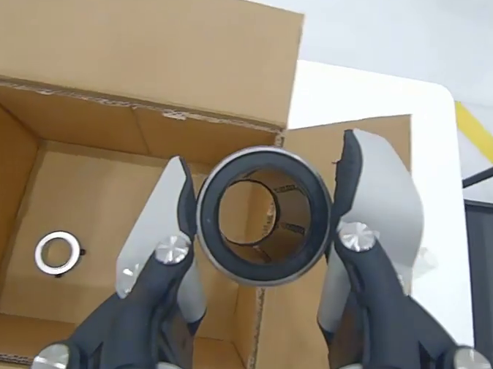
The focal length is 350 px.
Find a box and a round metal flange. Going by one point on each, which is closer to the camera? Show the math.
Box: pixel (98, 76), depth ~ 32.5 cm
Round metal flange: pixel (42, 266), depth ~ 40.2 cm
Comparison: 32.5 < 40.2
Answer: box
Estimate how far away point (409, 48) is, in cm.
145.4
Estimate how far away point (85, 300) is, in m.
0.411
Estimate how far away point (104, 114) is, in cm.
36.1
